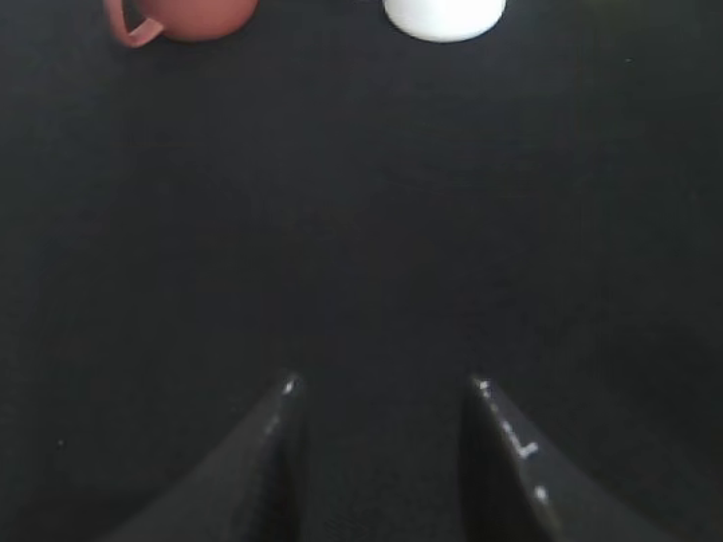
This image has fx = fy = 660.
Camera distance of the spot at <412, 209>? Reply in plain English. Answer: 34.9cm, roughly.
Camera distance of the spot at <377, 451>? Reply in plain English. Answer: 27.4cm, roughly.
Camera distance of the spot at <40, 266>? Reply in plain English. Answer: 33.3cm, roughly.
